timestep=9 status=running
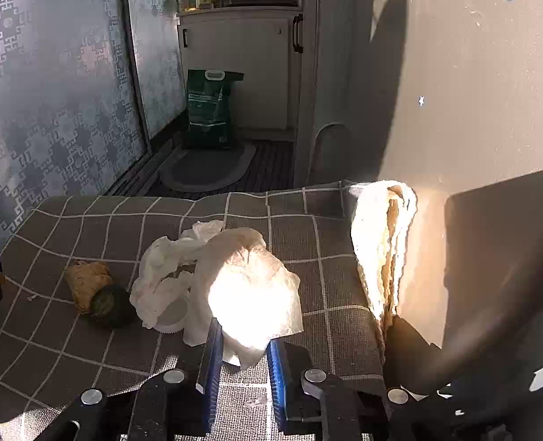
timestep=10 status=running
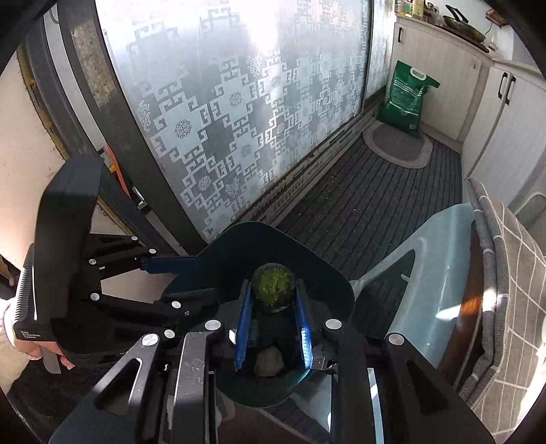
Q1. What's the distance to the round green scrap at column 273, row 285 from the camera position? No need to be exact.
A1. 4 in

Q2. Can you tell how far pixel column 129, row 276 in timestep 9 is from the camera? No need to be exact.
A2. 7 in

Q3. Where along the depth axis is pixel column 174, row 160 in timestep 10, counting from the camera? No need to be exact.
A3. 11 in

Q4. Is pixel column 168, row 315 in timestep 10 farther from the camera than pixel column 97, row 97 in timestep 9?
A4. no

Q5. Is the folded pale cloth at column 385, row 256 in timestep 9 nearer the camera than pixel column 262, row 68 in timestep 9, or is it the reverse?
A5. the folded pale cloth at column 385, row 256 in timestep 9

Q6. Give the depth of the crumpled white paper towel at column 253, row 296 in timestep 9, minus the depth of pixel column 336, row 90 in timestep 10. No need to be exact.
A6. -17 in

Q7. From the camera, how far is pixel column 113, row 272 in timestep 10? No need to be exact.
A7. 5 in

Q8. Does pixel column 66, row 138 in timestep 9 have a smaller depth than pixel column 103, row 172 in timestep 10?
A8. no

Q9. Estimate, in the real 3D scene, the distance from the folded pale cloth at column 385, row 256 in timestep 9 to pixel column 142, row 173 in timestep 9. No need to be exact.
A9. 42 in

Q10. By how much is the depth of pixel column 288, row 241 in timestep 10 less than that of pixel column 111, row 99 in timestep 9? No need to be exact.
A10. 17 in

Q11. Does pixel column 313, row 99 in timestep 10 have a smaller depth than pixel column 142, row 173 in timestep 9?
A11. yes

